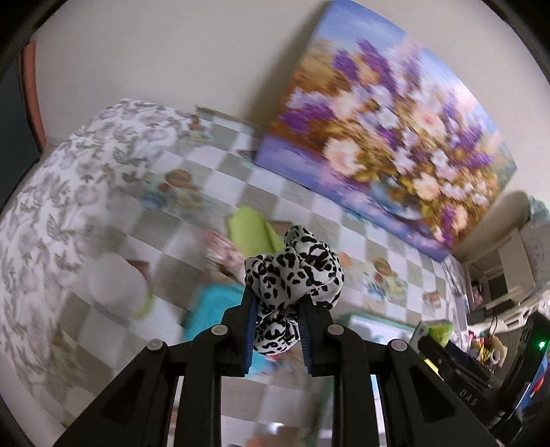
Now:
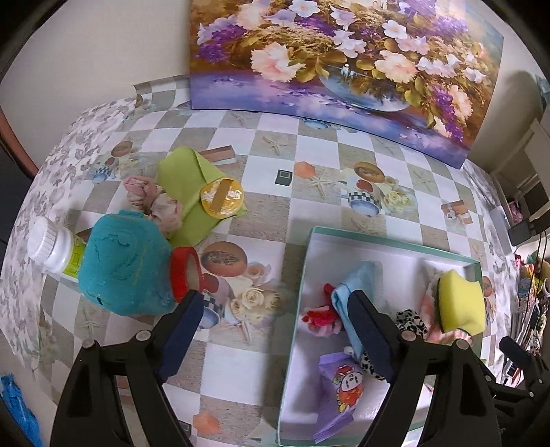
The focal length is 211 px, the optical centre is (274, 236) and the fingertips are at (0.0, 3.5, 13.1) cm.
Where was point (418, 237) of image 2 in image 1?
[403, 318]
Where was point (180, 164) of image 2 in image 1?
[251, 228]
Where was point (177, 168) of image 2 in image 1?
[247, 231]
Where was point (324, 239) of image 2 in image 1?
[357, 318]
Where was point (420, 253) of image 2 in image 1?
[403, 330]
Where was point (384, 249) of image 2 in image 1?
[385, 326]
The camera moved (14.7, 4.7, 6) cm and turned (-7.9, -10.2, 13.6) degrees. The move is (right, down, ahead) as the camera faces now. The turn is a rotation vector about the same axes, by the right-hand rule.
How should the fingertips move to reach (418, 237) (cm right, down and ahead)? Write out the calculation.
Same point in image 1: (403, 318)
Lens distortion: too large to triangulate
Estimated depth ≈ 25.1 cm
Right of the camera ≈ 20.7 cm
Down from the camera ≈ 0.2 cm
Offset = (right, down, depth) - fingertips = (20.7, 0.2, 25.1) - (0.0, 3.5, 13.1) = (20.7, -3.3, 12.0) cm
Is that point where the fingertips would close? no
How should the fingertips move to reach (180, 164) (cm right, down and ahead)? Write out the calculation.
Same point in image 1: (251, 228)
Lens distortion: too large to triangulate
Estimated depth ≈ 26.6 cm
Right of the camera ≈ -13.2 cm
Down from the camera ≈ -10.2 cm
Offset = (right, down, depth) - fingertips = (-13.2, -10.2, 26.6) - (0.0, 3.5, 13.1) = (-13.2, -13.7, 13.5) cm
Is that point where the fingertips would close? no
